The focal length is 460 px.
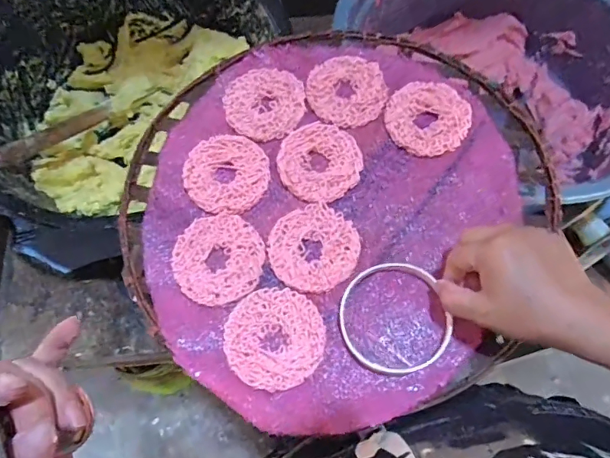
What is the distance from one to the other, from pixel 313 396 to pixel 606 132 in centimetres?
56.4

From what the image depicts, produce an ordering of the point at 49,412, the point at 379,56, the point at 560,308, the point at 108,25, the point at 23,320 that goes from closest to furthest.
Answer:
the point at 49,412, the point at 560,308, the point at 379,56, the point at 23,320, the point at 108,25

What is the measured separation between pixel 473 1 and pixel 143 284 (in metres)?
0.64

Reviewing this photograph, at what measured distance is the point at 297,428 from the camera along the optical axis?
13.34 inches

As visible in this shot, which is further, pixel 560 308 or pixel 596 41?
pixel 596 41

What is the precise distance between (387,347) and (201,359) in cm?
14.9

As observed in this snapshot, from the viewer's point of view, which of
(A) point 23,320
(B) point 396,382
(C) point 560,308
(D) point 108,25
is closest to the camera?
(C) point 560,308

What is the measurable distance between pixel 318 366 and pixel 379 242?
0.12 metres

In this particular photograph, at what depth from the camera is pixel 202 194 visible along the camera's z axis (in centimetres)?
42.2

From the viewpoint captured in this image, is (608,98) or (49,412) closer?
(49,412)

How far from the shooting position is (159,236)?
1.341ft

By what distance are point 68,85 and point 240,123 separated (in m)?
0.40

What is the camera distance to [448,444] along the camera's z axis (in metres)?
0.28

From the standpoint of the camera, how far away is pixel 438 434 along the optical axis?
0.961 feet

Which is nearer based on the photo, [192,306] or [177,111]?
[192,306]

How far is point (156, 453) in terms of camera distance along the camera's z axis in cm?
121.6

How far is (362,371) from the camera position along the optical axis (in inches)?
14.21

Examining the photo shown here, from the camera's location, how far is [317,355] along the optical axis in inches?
14.32

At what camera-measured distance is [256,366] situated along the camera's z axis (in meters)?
0.36

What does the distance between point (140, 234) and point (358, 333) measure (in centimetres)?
21.3

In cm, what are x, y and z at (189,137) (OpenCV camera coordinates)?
(-11.4, -9.0, 44.9)

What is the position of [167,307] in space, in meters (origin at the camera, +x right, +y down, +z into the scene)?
(-0.115, 0.066, 0.382)

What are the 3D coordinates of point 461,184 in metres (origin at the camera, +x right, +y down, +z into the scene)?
(0.145, -0.041, 0.423)
